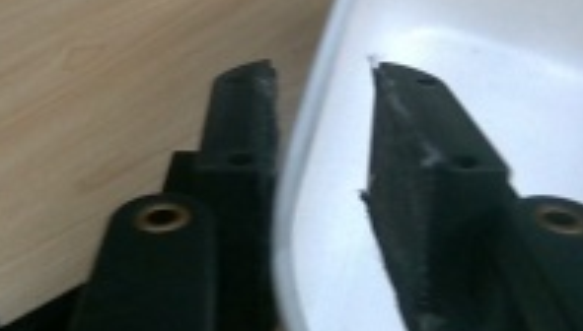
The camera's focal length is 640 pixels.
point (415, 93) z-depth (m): 0.095
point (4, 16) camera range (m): 0.283
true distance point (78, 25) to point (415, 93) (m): 0.231
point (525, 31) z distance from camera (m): 0.290
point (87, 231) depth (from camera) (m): 0.231
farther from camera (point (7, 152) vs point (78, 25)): point (78, 25)
